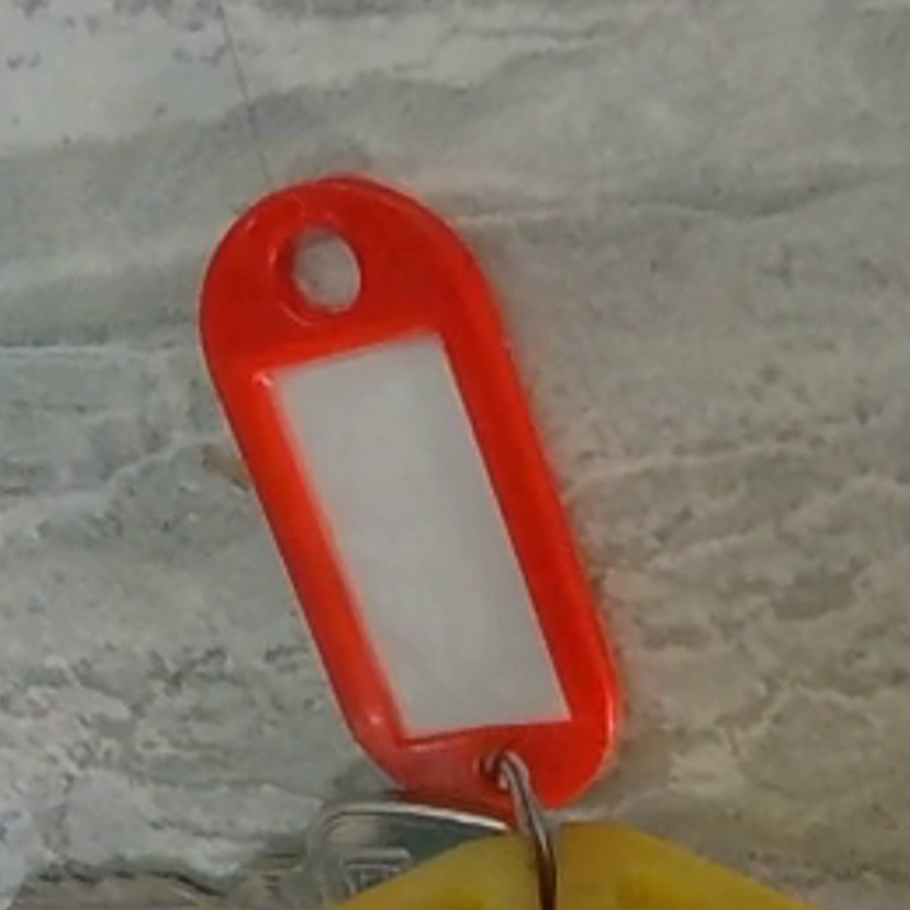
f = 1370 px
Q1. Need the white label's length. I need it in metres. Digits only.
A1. 0.029

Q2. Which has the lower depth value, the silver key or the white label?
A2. white label

